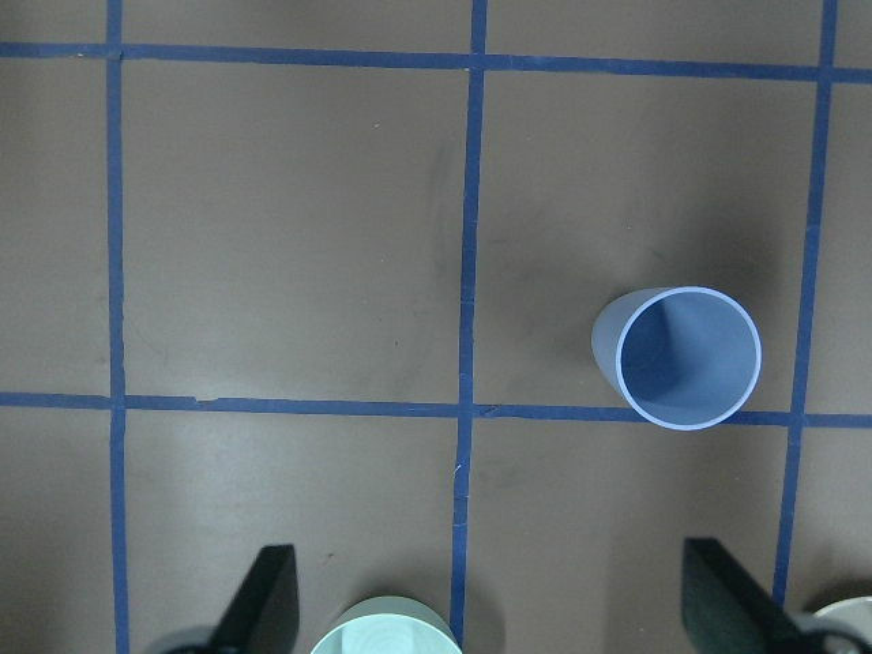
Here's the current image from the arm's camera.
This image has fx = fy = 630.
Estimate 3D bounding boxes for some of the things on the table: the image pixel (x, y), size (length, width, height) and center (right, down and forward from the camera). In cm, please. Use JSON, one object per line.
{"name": "blue plastic cup", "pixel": [686, 357], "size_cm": [7.9, 7.6, 10.4], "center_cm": [13.7, 1.1, 39.0]}

